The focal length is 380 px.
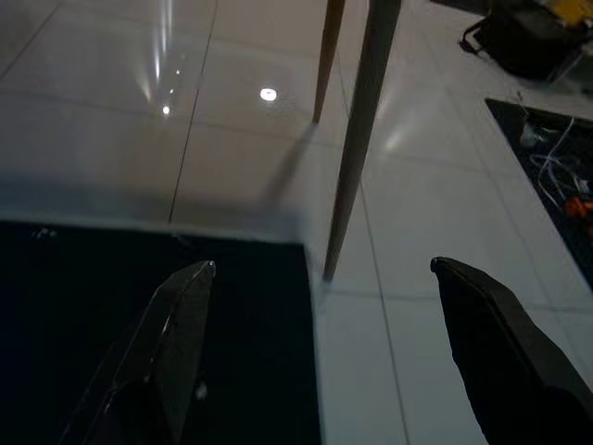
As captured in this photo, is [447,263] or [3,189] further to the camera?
[3,189]

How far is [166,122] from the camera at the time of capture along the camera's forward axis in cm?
113.1

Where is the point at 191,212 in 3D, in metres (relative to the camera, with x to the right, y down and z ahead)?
(-0.273, -0.013, 0.961)

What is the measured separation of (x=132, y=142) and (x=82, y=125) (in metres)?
0.15

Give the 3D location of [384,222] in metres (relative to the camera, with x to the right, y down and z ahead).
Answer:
(0.254, 0.013, 1.101)

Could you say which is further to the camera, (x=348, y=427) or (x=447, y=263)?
(x=348, y=427)

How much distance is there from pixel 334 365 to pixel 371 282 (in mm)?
243

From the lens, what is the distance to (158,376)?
69mm

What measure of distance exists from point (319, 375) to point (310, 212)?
0.43m

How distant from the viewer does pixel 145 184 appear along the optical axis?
3.214 feet

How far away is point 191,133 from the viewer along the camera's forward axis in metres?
1.13

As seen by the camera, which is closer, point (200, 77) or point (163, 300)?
point (163, 300)

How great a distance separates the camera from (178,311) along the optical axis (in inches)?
3.23

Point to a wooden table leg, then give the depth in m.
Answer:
(357, 158), 0.680 m

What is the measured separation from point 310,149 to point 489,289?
1.15 metres

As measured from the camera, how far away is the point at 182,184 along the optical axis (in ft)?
3.31

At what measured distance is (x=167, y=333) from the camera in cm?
7.6

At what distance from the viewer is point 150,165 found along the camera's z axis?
1022 mm
